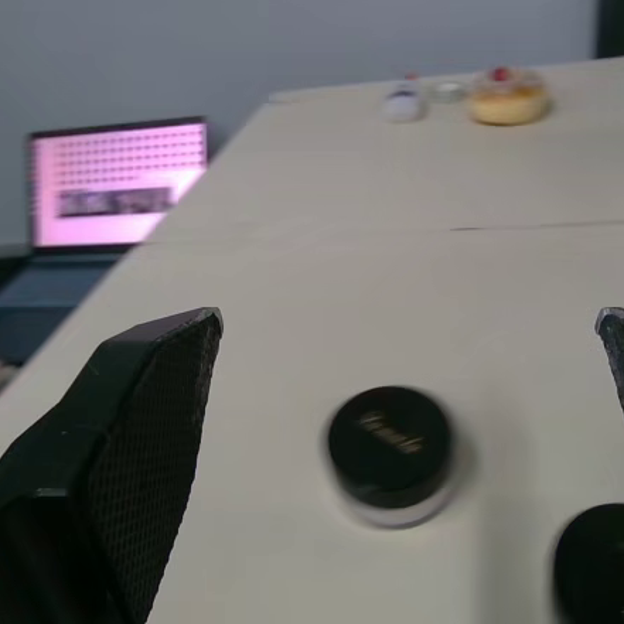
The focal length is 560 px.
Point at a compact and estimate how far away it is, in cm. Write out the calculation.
Pixel: (392, 433)
Edges: (390, 386), (390, 527)
Span in the image = 527 - 386 = 141 px
Real span ~ 5.4 cm
Depth = focal length * real span / span in the image = 560 * 5.4 / 141 = 21.4 cm
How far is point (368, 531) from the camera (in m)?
0.210
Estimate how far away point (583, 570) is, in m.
0.160
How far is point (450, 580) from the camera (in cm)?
19.0
